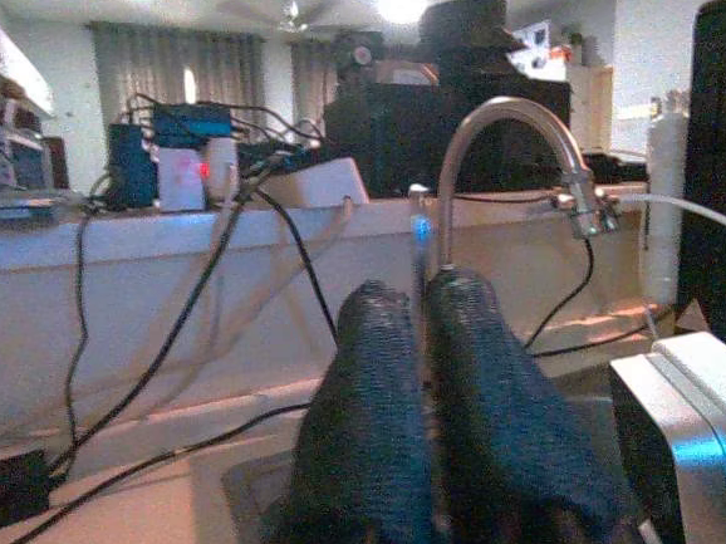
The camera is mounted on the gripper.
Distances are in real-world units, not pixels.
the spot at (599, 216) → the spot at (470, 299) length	34 cm
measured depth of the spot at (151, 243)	45 cm
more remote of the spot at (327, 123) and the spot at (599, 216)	The spot at (327, 123)
